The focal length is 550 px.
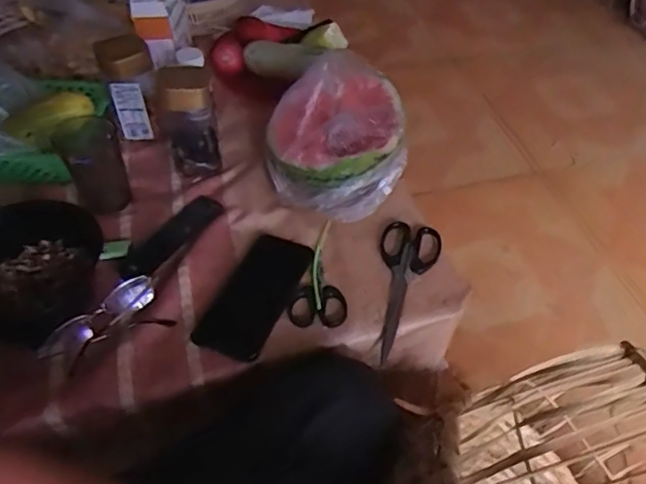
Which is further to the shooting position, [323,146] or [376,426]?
[323,146]

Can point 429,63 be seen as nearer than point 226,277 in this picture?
No

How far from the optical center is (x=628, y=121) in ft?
5.053

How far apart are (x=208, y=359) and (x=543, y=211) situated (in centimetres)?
97.6

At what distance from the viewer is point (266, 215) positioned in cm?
71.3

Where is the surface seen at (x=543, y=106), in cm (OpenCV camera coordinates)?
(66.3, -40.8, 156.7)

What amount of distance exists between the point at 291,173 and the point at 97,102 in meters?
0.325

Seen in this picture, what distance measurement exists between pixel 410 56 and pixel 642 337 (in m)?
1.224

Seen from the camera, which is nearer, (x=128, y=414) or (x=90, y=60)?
(x=128, y=414)

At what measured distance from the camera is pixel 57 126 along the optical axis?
70.8 cm

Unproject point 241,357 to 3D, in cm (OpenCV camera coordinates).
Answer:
(-8.3, 11.8, 59.1)

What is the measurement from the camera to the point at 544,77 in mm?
1654

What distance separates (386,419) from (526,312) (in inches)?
26.81

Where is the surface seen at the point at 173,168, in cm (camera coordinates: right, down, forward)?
(-20.4, -10.3, 76.6)

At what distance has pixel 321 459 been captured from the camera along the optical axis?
0.501 metres

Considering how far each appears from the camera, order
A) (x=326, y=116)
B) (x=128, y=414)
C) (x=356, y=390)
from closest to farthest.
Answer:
(x=356, y=390) < (x=128, y=414) < (x=326, y=116)

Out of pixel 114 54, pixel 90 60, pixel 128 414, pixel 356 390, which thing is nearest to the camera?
pixel 356 390

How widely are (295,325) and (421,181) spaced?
0.734 metres

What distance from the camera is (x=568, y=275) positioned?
3.807 feet

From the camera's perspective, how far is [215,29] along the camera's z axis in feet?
3.276

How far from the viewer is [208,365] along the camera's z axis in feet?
1.928

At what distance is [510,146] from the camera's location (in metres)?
1.445

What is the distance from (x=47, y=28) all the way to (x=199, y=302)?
0.732 meters
